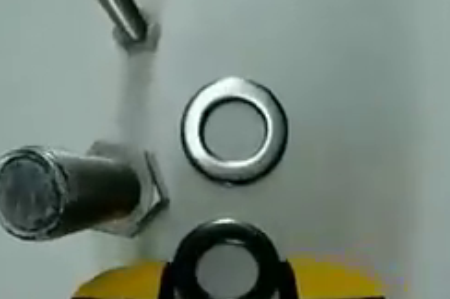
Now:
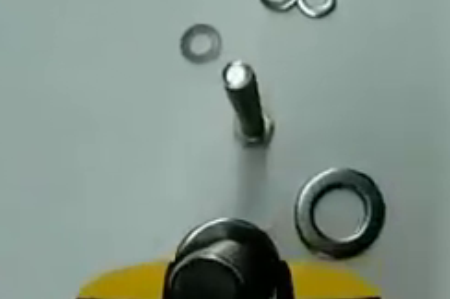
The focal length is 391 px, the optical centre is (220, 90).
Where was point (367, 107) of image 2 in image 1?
[281, 15]
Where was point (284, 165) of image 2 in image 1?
[184, 76]
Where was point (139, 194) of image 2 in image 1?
[30, 113]
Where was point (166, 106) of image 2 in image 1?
[62, 18]
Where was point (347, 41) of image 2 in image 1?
out of view
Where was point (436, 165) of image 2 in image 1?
[363, 81]
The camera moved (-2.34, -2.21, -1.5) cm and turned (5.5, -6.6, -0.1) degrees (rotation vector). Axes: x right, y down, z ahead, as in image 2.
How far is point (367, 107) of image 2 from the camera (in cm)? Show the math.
Match in image 1: (281, 15)
Lens distortion: too large to triangulate
Depth by eye ≈ 16.0 cm
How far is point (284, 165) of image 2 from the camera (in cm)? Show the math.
Match in image 1: (184, 76)
Lens distortion: small
Corrected for the turn = (184, 76) rotated by (-5.5, 6.6, 0.1) degrees = (229, 114)
Disparity in x = 229 - 284 = -55 px
Pixels from centre = 229 - 220 = 9 px
Depth = (focal length × move right - pixels from centre × move ahead) / disparity = (391 × (-2.34) - 9 × (-1.5)) / (-55) = (-914.94 - (-13.5)) / (-55) = -901.44 / (-55) = 16.4 cm
